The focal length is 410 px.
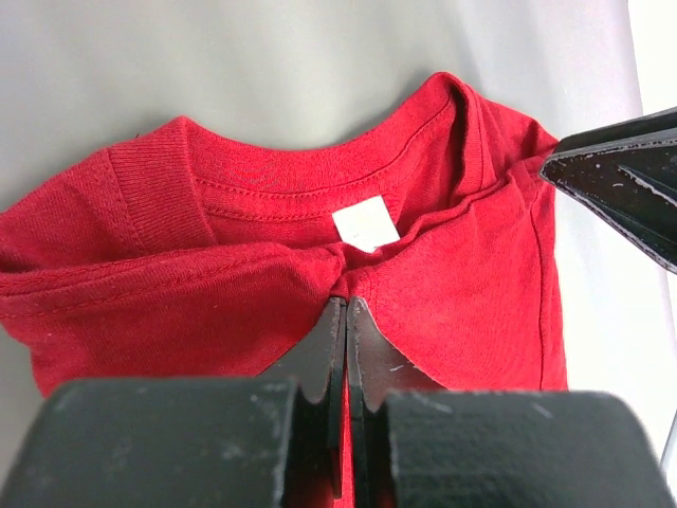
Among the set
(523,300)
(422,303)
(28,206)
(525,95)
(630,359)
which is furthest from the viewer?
(630,359)

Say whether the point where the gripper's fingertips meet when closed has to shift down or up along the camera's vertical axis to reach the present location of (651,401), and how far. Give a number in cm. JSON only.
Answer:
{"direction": "down", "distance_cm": 15.1}

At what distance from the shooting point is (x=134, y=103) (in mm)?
123

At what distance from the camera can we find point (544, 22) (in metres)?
0.294

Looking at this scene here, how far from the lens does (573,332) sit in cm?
32.5

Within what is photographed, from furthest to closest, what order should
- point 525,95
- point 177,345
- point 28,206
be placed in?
point 525,95 → point 177,345 → point 28,206

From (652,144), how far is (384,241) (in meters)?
0.124

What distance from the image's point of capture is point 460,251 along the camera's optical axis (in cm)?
20.5

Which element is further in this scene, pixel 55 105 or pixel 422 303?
pixel 422 303

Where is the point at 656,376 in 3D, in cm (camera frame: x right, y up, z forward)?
(37.2, -14.5, 48.6)

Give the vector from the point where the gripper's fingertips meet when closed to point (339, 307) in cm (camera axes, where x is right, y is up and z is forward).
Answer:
(-0.3, 0.2, -1.8)

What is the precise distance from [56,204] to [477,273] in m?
0.182

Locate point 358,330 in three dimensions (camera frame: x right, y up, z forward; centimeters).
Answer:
(0.4, -2.0, 10.8)

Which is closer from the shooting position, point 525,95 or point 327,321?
point 327,321

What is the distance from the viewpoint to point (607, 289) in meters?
0.376

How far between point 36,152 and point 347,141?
109 mm

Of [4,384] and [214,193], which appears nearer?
[4,384]

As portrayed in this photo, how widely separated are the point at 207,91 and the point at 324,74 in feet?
0.172

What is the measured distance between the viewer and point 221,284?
0.127 meters

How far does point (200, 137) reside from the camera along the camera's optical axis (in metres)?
0.130

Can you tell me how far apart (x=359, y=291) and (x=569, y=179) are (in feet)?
0.427

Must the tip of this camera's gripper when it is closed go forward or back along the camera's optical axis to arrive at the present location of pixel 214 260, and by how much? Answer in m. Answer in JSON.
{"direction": "back", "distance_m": 0.026}

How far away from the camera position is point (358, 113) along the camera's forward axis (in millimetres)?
180

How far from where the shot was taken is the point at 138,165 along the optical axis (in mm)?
114

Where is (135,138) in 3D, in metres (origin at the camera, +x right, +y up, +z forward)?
(-0.058, 0.032, 0.114)

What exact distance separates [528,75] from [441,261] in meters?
0.170

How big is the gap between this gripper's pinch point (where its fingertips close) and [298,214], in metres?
0.040
